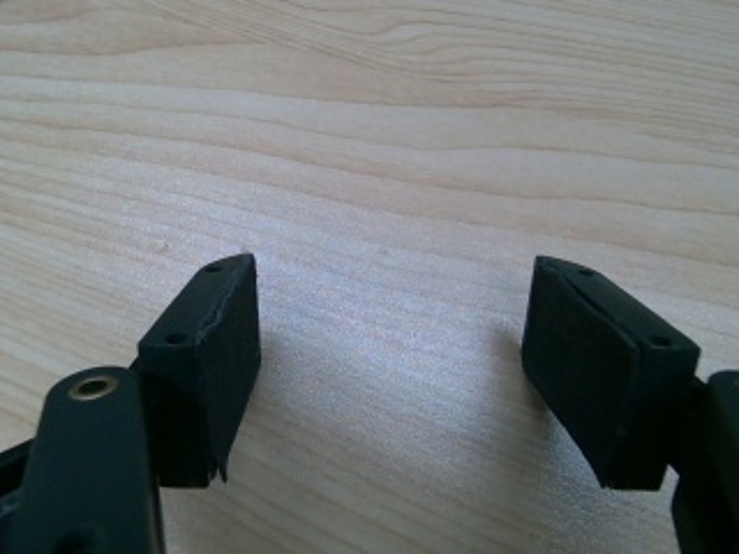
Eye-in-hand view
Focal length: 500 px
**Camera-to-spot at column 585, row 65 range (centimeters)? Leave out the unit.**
15.4

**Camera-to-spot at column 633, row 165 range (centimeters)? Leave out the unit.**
13.5

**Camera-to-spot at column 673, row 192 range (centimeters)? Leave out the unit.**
13.1

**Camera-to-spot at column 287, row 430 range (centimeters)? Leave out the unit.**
9.8

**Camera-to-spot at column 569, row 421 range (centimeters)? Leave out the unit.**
7.9

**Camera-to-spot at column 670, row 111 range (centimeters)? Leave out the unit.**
14.5

